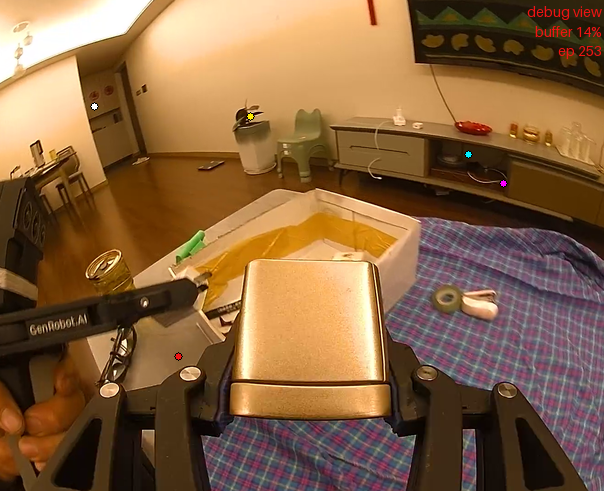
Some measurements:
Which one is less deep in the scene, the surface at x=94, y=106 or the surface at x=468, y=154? Between the surface at x=94, y=106 and the surface at x=468, y=154, the one closer to the camera is the surface at x=468, y=154.
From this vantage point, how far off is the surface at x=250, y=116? The distance from the camera to the surface at x=250, y=116 comes out to 232cm.
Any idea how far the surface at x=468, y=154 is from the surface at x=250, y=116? Measured in 3D, the distance from the surface at x=468, y=154 to the surface at x=250, y=116 is 181cm.
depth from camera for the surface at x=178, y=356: From where the picture was taken, the surface at x=178, y=356 is about 39cm away.
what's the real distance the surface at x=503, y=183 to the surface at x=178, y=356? From the surface at x=503, y=183 to the surface at x=178, y=356 it is 164cm.
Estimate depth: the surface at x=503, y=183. The depth of the surface at x=503, y=183 is 125cm.
